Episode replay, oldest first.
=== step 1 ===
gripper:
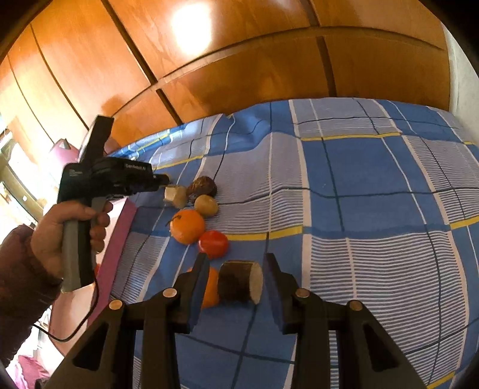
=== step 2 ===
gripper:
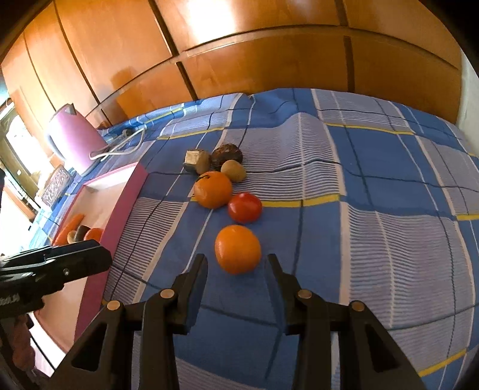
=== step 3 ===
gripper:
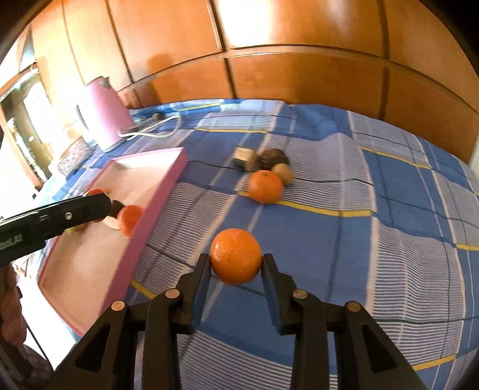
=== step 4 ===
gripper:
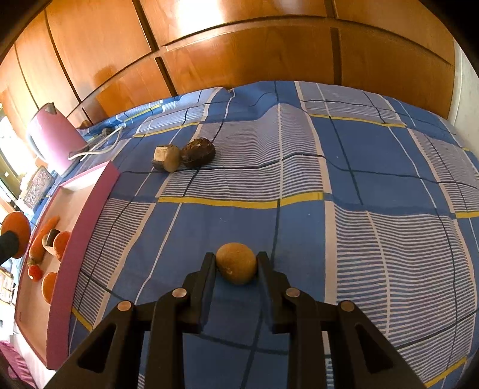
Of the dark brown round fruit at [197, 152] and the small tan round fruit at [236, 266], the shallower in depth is the small tan round fruit.
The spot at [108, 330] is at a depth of 4.8 centimetres.
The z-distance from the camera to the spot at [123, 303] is 6.5 centimetres.
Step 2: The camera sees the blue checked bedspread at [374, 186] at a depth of 15.3 centimetres.
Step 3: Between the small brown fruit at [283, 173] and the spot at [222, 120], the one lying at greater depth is the spot at [222, 120].
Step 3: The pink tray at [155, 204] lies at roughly 21.8 centimetres from the camera.
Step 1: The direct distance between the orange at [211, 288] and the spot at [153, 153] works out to 39.2 centimetres.
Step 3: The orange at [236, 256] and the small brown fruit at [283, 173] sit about 14.1 centimetres from each other.
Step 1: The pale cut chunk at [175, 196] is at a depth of 23.7 centimetres.
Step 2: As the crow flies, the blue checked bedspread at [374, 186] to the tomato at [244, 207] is 14.1 centimetres.
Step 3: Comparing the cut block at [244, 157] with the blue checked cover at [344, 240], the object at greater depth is the cut block.
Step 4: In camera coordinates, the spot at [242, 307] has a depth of 10.3 centimetres.
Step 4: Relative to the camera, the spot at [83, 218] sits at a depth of 16.7 centimetres.
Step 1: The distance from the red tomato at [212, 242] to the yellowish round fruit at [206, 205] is 5.5 centimetres.
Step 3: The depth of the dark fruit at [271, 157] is 23.7 centimetres.
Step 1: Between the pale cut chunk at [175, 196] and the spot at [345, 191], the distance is 20.7 centimetres.
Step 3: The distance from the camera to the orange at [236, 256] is 10.9 centimetres.
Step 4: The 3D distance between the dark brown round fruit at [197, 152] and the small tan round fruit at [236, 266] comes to 13.9 centimetres.
